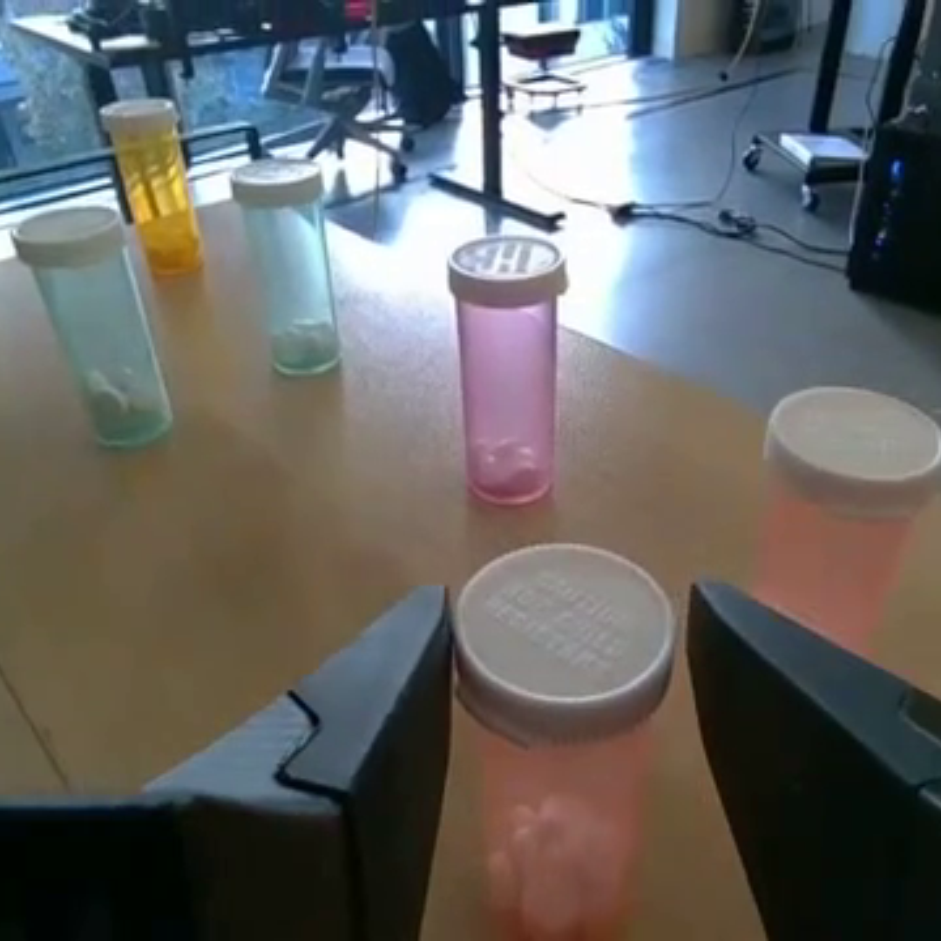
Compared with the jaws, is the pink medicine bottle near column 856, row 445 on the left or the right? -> right
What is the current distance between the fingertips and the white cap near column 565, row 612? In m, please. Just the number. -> 0.016
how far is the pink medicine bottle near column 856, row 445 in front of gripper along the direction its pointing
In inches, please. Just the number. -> 0.8
